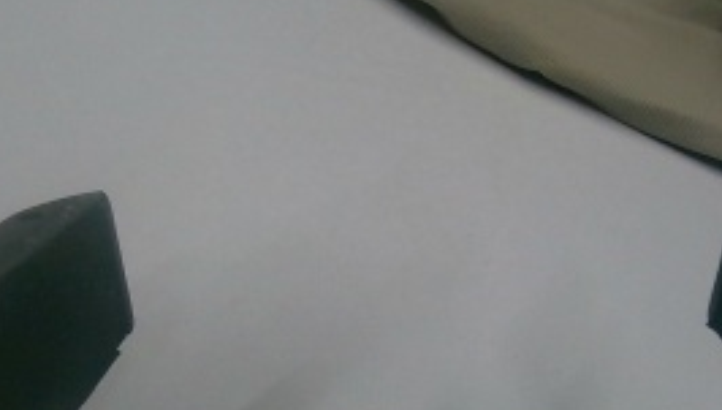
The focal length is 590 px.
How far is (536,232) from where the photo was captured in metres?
0.166

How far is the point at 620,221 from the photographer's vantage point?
176mm

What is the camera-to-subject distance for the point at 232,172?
0.162 metres

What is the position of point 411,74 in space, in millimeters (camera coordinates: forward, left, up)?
(210, -18, 45)

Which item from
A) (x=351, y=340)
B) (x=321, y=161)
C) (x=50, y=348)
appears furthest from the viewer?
(x=321, y=161)

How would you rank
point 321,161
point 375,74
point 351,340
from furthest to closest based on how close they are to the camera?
1. point 375,74
2. point 321,161
3. point 351,340

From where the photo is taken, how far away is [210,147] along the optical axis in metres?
0.167

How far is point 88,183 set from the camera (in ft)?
0.497

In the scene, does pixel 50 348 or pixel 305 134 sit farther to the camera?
pixel 305 134

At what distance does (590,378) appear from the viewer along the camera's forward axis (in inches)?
5.32

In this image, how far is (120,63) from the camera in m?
0.186

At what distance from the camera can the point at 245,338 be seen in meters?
0.129

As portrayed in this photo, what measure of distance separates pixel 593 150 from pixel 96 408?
0.544ft

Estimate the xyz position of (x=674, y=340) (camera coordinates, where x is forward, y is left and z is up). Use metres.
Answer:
(0.148, -0.082, -0.035)

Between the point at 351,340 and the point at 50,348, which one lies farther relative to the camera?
the point at 351,340

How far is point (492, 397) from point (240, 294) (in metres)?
0.062

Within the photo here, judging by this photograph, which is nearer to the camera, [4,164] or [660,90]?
[4,164]

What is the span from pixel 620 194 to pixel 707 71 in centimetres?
10.9

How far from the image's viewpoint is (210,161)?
164 mm

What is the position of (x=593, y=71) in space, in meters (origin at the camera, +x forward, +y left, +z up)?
(0.222, -0.088, 0.050)

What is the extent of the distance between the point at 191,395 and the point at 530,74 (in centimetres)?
17.0

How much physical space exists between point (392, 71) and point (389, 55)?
10 millimetres

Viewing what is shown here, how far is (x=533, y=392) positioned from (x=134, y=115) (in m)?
0.130
